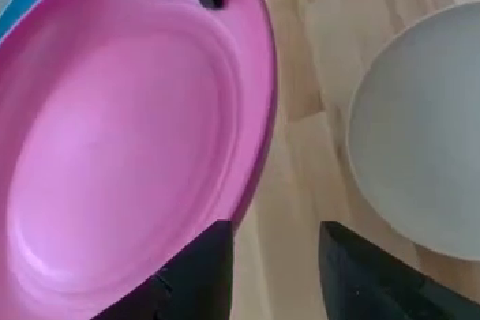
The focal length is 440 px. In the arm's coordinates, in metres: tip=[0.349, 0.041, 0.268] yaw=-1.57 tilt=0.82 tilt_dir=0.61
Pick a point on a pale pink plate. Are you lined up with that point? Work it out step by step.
Pale pink plate: at (100, 155)
Spot straight below the gripper: (445, 280)
Offset right in the picture ≈ -0.103 m
Offset up in the picture ≈ 0.048 m
Picture right, in the arm's axes = (cos(yaw), sin(yaw)) = (cos(-1.57), sin(-1.57)) = (0.001, -1.000)
Picture up, in the arm's axes = (-sin(yaw), cos(yaw)) = (1.000, 0.001)
Move = offset right × picture right + offset up × picture up = -0.103 × (0.001, -1.000) + 0.048 × (1.000, 0.001) = (0.048, 0.103) m
Goal = tip + move = (0.349, 0.041) + (0.048, 0.103) = (0.397, 0.144) m
Distance to move = √(0.048² + 0.103²) = 0.114 m
Lined up (within 0.02 m)? 0.114 ≥ 0.02, so no
